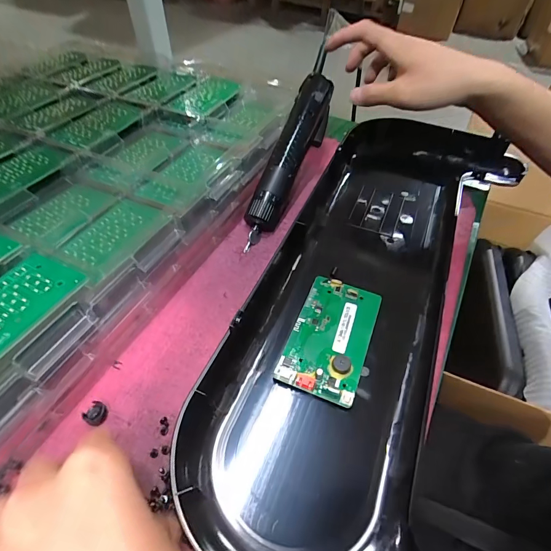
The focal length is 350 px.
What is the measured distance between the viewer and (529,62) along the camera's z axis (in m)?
1.955

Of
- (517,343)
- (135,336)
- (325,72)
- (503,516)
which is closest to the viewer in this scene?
(135,336)

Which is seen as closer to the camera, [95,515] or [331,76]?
[95,515]

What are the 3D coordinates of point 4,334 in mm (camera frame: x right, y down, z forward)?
(-174, 38, 227)

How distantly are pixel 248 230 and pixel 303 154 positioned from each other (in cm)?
10.7

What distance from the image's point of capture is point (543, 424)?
0.486 metres

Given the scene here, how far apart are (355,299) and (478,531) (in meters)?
0.274

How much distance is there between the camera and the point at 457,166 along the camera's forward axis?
44.9 centimetres

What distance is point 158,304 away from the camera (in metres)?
0.310

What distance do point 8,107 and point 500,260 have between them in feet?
3.064

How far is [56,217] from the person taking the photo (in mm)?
329

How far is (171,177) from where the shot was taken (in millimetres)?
364

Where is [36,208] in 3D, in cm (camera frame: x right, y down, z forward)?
(-22.7, -6.3, 33.8)

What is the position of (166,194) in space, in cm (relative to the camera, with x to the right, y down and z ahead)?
(-10.6, -7.9, 34.7)

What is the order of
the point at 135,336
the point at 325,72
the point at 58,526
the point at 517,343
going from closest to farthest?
the point at 58,526, the point at 135,336, the point at 325,72, the point at 517,343

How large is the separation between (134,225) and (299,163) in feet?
0.611

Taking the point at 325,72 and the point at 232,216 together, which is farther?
the point at 325,72

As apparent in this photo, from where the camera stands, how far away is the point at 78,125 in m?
0.411

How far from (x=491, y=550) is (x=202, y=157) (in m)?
0.489

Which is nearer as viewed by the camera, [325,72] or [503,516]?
[503,516]

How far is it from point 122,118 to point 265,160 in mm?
180

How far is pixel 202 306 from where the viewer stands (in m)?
0.310

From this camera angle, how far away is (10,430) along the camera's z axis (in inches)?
8.65
